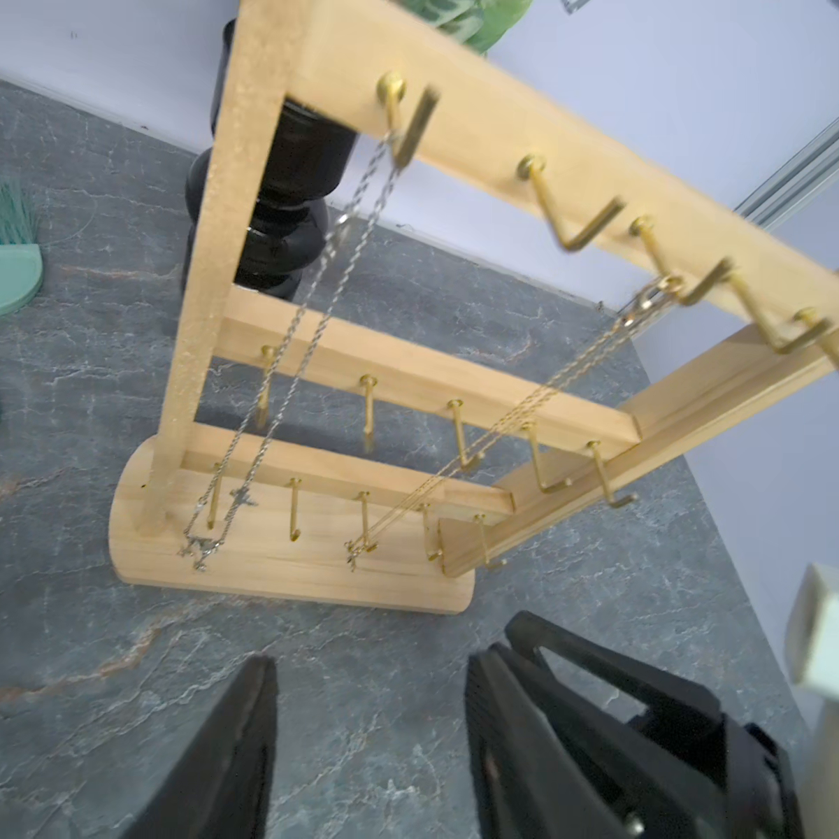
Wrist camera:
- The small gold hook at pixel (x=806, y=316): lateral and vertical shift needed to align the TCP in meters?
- 0.154 m to the right and 0.042 m up.
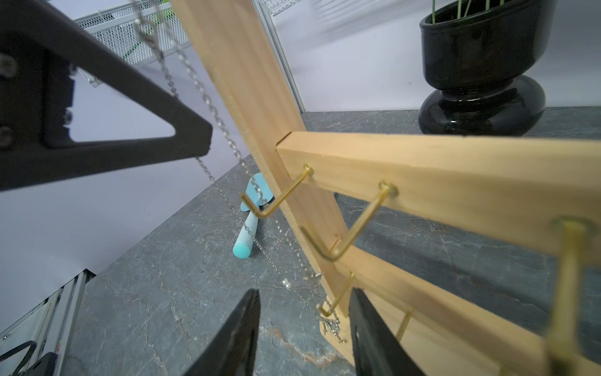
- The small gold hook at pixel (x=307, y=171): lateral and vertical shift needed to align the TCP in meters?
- 0.002 m to the right and 0.047 m up.
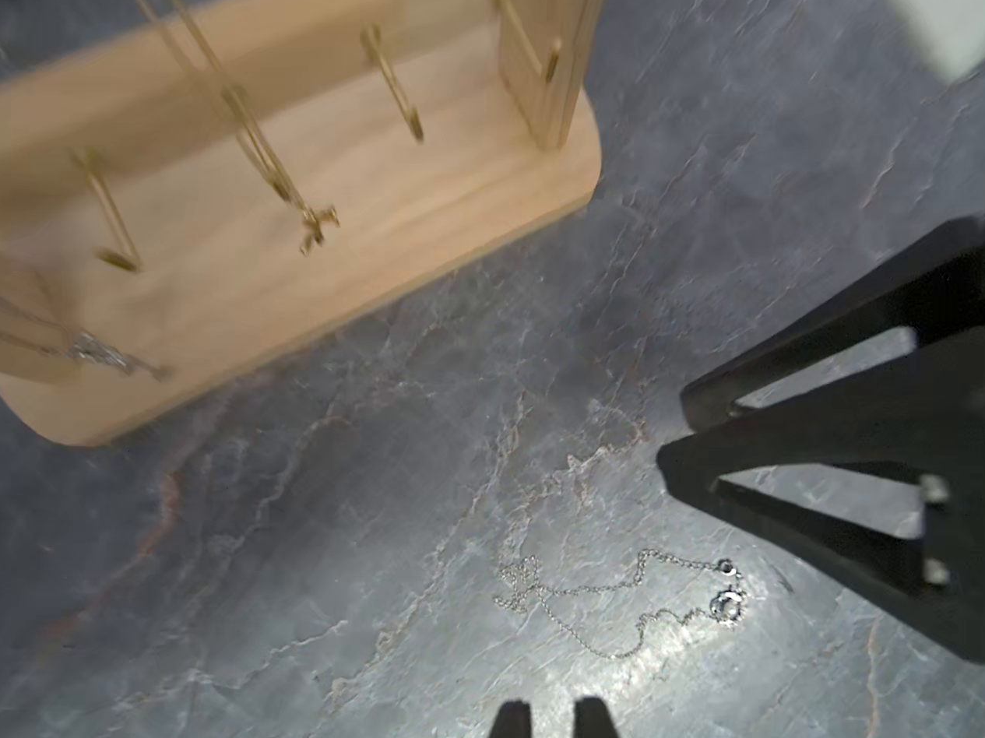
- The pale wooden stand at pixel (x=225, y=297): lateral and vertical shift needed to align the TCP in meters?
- 0.124 m to the left and 0.039 m up.
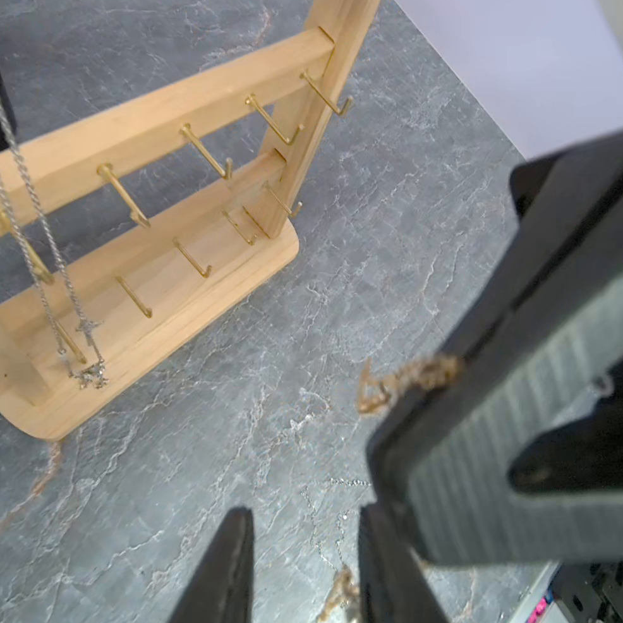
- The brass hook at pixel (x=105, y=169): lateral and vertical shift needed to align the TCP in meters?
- 0.078 m to the left and 0.051 m up.
